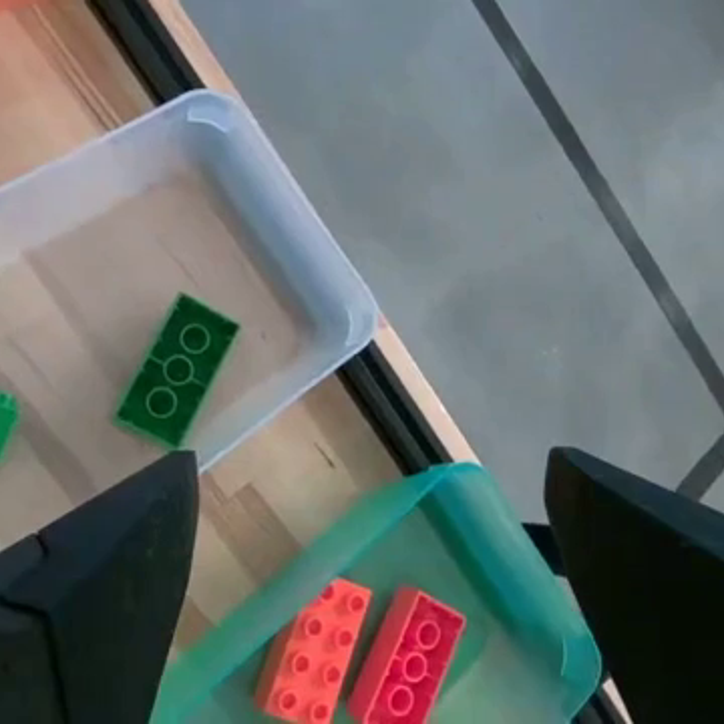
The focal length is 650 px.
Query: Should a gripper that must stay clear of the red block at <411, 654> avoid moving left from the green block at <173, 379>, as seen by the camera?
Result: no
Query: With a gradient filter shading the lower part of the frame, which of the red block at <411, 654> or the green block at <173, 379> receives heavier shading?
Result: the red block
